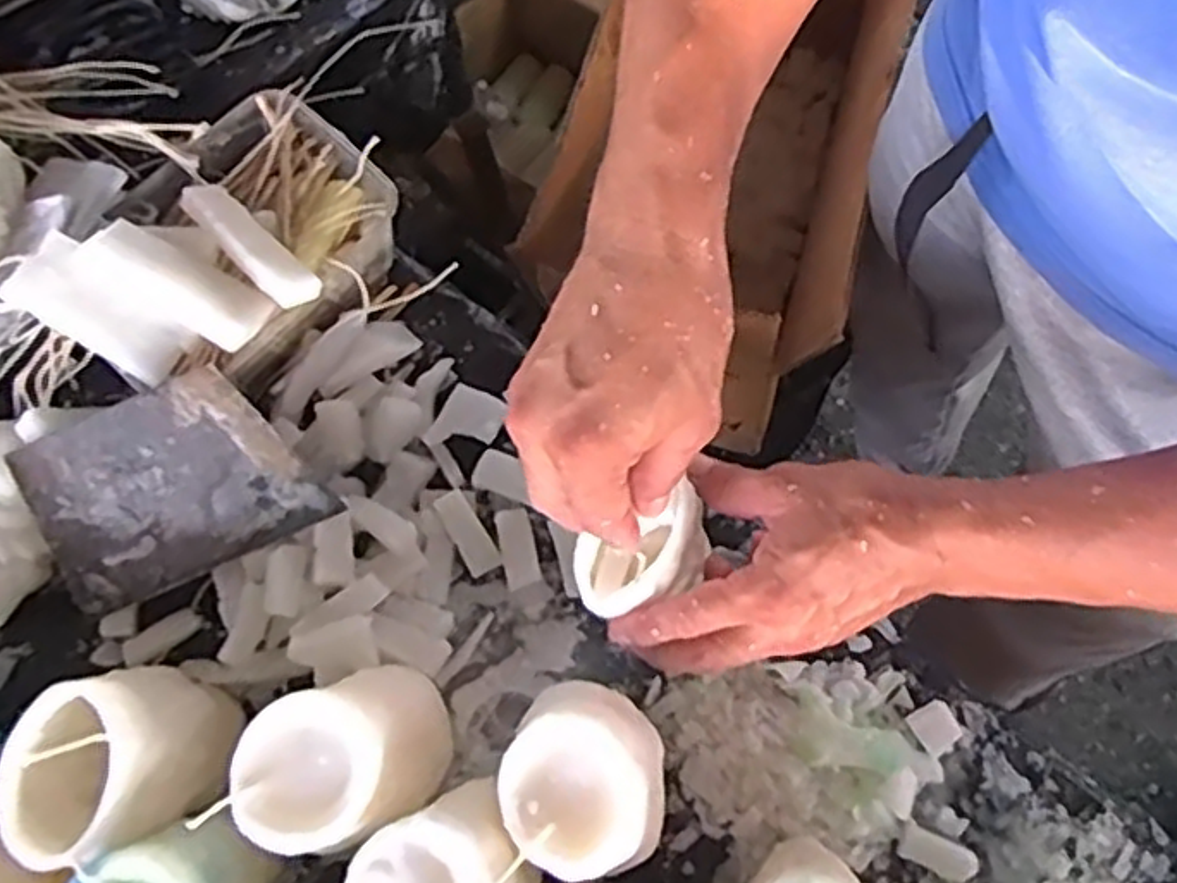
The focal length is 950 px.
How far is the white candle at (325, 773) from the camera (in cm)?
43.3
